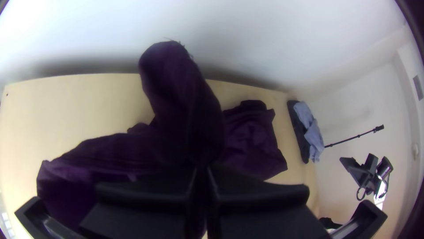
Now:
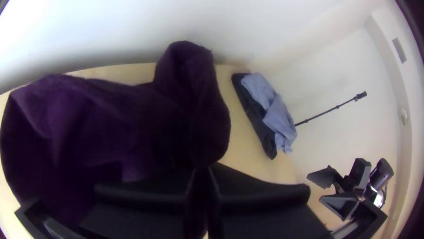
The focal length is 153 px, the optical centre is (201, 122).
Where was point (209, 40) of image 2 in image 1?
[274, 72]
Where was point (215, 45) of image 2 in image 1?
[276, 75]
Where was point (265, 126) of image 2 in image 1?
[304, 139]
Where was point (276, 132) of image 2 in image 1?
[311, 145]
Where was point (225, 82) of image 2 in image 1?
[282, 106]
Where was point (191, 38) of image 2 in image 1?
[264, 70]
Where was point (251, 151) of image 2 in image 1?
[294, 155]
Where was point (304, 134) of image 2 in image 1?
[328, 158]
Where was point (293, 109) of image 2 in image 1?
[324, 133]
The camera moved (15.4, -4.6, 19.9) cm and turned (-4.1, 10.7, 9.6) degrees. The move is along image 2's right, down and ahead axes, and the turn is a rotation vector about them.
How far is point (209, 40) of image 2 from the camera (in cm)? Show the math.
In image 1: (274, 72)
Lens distortion: too large to triangulate
Estimated depth ≈ 49.1 cm
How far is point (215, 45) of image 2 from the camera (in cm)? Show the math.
In image 1: (276, 75)
Lens distortion: too large to triangulate
Estimated depth ≈ 53.8 cm
